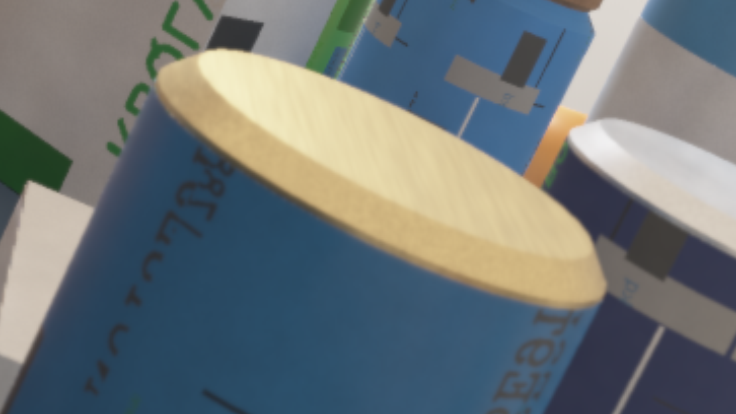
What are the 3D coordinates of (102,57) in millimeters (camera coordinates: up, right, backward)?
(41, -73, -616)

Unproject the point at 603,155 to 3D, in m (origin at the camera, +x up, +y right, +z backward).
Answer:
(0.009, 0.040, -0.385)

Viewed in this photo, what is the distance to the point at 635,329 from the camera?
0.375m

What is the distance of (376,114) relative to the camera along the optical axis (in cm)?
31.5

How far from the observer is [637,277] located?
37.4 cm

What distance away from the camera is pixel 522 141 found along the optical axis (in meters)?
0.632

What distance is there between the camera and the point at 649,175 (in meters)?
0.378

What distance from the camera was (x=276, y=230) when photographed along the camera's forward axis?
27.0cm

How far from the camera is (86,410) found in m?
0.284

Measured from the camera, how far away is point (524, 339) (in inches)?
11.02

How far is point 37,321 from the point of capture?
442 millimetres
